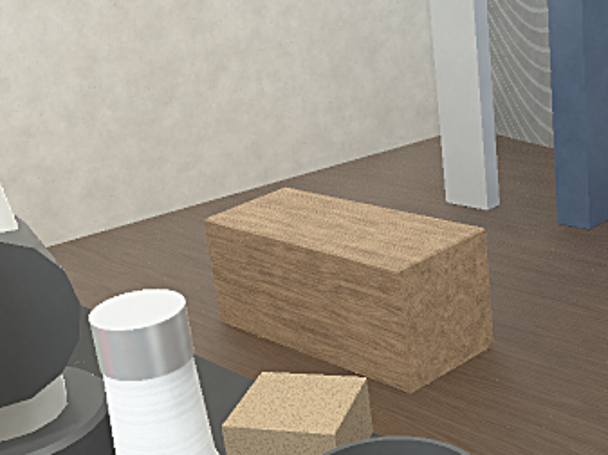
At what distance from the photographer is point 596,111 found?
277.2 cm

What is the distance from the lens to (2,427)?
0.651 meters

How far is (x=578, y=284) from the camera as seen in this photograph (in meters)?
2.536

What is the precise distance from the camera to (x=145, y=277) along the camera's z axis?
2.940m

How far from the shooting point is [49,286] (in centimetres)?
62.4

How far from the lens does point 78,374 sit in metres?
0.732

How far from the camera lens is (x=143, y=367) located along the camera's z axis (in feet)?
1.019
